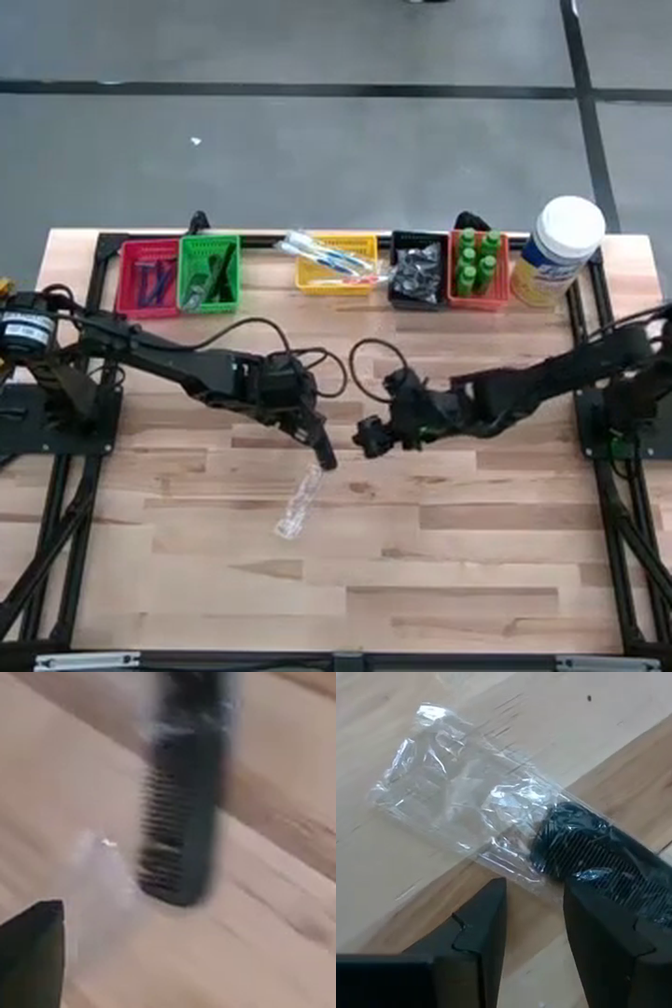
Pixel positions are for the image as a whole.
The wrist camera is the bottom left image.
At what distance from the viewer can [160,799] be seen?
8.47 inches

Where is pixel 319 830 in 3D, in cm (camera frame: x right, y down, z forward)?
(4.4, -0.3, 18.1)

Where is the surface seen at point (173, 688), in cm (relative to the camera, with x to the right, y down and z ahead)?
(0.2, -5.2, 21.2)

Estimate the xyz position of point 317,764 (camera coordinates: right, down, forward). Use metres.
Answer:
(0.043, -0.022, 0.181)

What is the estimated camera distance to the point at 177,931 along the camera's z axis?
0.21 metres

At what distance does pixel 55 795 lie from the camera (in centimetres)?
25.0

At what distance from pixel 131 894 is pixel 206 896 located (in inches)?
1.27

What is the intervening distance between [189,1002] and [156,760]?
8.2cm

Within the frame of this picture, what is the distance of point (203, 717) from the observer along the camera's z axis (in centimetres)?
20.4

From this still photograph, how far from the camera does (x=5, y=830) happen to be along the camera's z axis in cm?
26.9

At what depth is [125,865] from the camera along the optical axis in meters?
0.23

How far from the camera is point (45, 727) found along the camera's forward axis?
0.832 ft

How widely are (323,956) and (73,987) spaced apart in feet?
0.34

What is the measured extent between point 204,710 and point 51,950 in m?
0.13

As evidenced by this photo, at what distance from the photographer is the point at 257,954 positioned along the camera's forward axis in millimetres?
194

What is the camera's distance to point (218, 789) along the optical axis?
201mm
